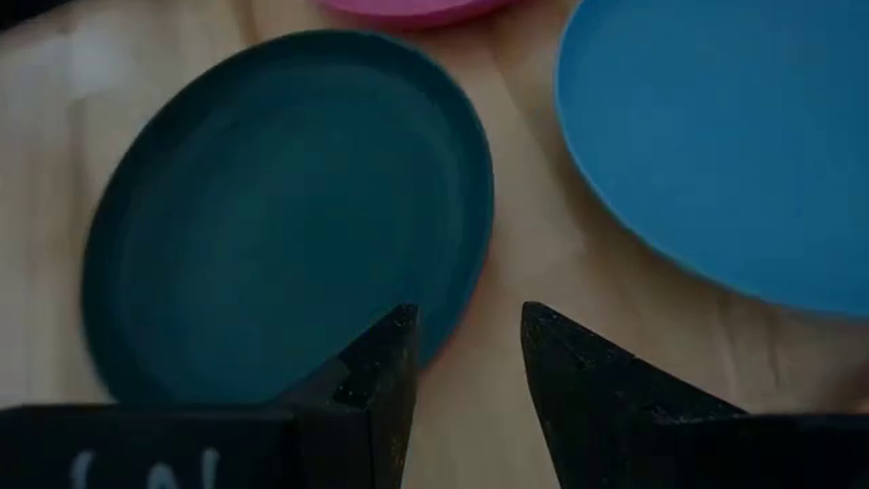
Which way, left or right, should the robot turn its wrist to bring the light blue plate @ (713,95) to the middle of the picture? right
If this photo were rotated 360 degrees, which side would the dark teal plate @ (293,215) be on, left or right? left
Rotate the picture 90 degrees clockwise: which edge, top or bottom, is the light blue plate @ (713,95) now closer to? bottom
